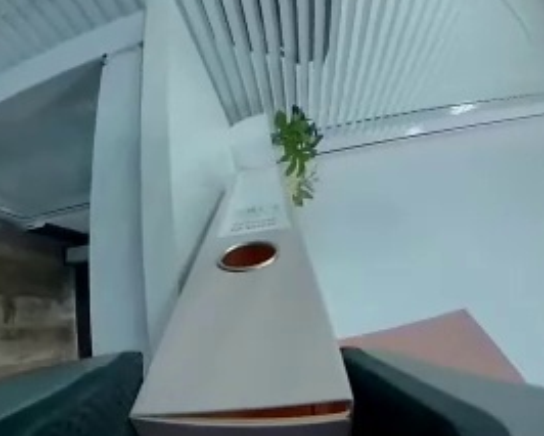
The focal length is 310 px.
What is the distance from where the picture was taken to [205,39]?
373mm

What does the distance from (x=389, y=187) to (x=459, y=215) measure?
25.2cm

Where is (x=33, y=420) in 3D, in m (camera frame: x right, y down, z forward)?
(-0.048, 0.043, 0.047)

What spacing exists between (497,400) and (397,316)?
0.948m

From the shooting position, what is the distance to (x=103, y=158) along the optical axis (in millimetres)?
217

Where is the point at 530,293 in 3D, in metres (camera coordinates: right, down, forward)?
(0.861, 0.262, 0.863)

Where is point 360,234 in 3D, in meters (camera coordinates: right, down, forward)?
(0.279, 0.053, 0.955)

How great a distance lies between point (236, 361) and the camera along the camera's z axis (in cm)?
9.5

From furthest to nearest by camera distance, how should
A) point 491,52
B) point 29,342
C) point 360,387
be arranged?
1. point 29,342
2. point 491,52
3. point 360,387

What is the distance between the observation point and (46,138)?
36.5 cm

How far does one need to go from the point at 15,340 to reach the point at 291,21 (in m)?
0.936

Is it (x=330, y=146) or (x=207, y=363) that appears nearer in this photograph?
(x=207, y=363)

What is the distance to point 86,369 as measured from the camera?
6.9cm

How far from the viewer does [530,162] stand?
952mm

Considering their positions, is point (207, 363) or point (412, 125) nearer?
point (207, 363)

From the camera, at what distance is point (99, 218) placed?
202mm

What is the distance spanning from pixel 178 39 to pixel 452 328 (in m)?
0.518

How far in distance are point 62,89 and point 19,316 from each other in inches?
27.72

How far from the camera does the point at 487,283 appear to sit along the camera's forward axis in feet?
2.916

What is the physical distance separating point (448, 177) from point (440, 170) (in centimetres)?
3.4

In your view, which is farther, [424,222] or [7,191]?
[424,222]

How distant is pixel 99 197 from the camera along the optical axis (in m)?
0.207

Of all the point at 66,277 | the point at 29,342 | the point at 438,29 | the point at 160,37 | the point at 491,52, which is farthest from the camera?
the point at 66,277
